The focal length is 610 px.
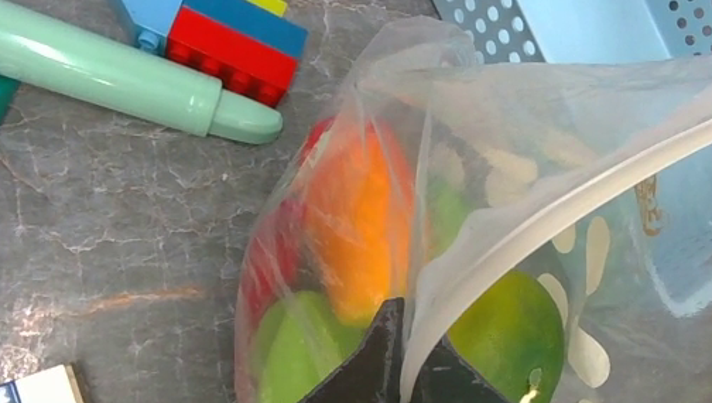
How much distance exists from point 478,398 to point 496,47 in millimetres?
312

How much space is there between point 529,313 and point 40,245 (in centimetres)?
23.3

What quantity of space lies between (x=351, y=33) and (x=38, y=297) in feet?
0.75

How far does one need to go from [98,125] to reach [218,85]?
0.07 m

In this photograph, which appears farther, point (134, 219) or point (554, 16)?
point (554, 16)

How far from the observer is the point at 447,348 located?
4.27 inches

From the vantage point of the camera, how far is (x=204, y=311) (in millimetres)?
325

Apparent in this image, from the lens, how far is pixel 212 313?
1.069 feet

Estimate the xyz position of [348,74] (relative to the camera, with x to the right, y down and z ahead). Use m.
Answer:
(-0.004, -0.075, 0.372)

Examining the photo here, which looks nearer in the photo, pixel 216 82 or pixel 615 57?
pixel 216 82

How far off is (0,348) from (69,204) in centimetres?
7.4

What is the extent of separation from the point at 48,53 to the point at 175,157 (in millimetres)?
75

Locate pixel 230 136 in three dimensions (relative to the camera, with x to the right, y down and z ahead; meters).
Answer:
(-0.065, -0.034, 0.334)

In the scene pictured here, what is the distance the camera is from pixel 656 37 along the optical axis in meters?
0.48

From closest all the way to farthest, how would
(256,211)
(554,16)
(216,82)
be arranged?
(216,82) < (256,211) < (554,16)

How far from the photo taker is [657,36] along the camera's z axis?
478mm

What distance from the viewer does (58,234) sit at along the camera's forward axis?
311 mm

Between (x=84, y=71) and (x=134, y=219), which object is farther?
(x=134, y=219)

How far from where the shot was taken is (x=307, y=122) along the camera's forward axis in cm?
36.6

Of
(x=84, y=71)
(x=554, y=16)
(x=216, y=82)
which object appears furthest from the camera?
(x=554, y=16)

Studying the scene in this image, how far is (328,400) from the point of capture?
0.09 m

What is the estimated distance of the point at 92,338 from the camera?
305 millimetres

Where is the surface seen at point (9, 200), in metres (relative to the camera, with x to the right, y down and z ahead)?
(-0.165, 0.000, 0.308)
